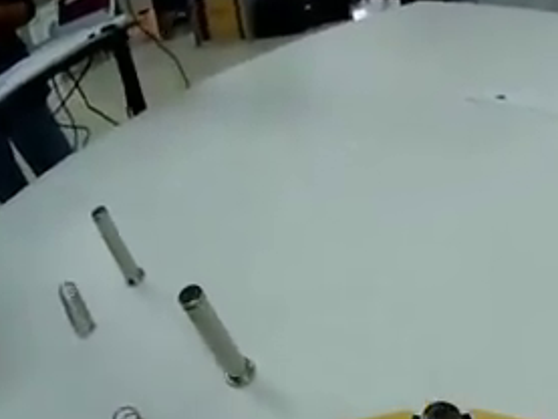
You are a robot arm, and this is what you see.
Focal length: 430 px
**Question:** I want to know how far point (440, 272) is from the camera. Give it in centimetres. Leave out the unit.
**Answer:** 22.4

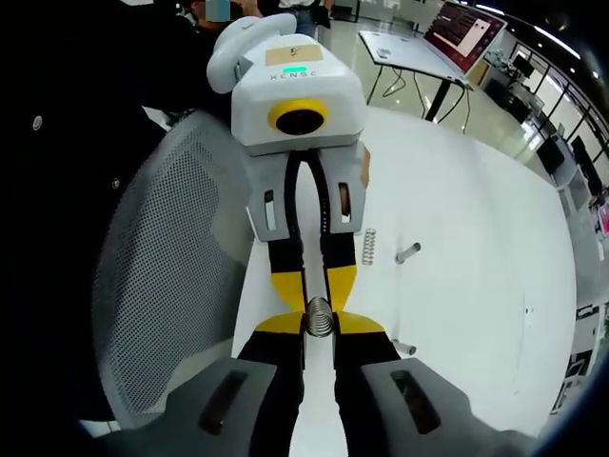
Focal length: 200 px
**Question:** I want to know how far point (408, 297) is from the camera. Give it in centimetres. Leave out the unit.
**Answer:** 25.3

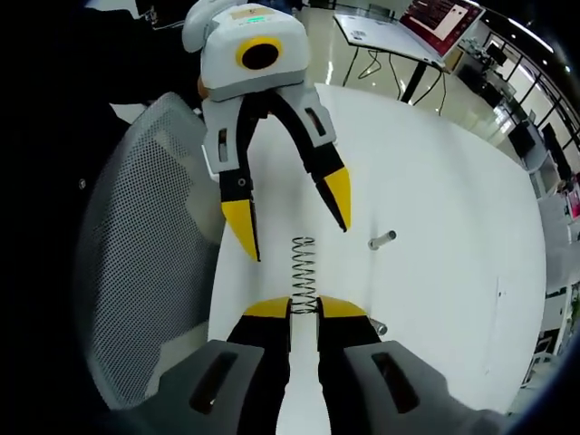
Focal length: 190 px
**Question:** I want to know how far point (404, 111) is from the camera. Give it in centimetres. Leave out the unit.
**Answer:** 38.0

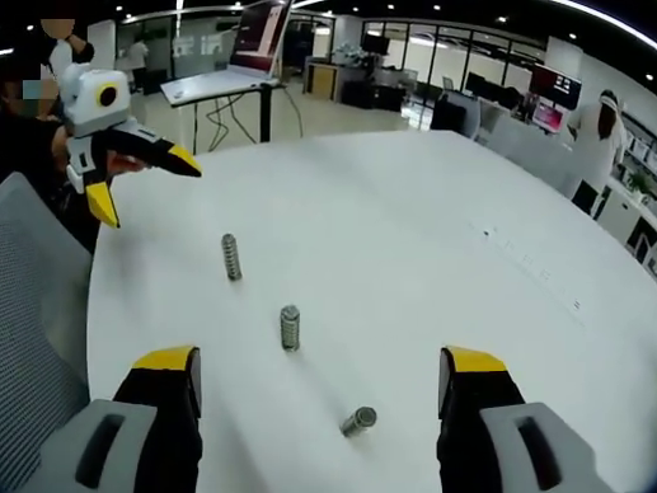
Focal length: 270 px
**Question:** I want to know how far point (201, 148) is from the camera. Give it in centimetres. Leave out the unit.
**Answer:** 240.8

